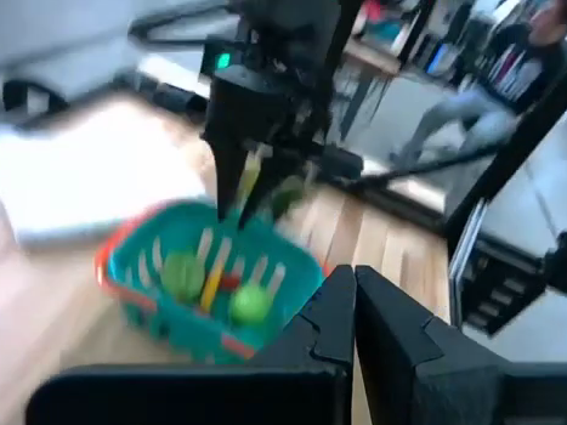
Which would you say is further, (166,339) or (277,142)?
(166,339)

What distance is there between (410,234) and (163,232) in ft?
1.543

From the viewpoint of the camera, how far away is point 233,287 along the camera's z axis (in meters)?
0.525

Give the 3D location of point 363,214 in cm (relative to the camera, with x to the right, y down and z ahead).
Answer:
(15.7, 0.4, 75.4)

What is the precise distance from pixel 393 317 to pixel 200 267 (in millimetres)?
452

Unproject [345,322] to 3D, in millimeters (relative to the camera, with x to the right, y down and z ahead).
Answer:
(11, 20, 70)

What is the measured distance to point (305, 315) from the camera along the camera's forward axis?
75 millimetres

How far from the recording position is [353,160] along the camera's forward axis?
32.2 cm

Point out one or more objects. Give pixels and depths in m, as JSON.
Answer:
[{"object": "basket", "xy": [211, 287], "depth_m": 0.512}]

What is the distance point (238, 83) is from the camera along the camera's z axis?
12.15 inches

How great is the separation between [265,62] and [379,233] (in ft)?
1.538

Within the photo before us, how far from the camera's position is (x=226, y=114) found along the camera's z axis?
322 mm

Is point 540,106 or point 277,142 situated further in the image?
point 540,106

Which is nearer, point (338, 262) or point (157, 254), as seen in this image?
point (157, 254)

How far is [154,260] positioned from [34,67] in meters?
2.259

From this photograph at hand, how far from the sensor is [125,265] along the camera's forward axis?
1.438 feet

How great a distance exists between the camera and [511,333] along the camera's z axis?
1.880m

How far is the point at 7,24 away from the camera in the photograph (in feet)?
8.080
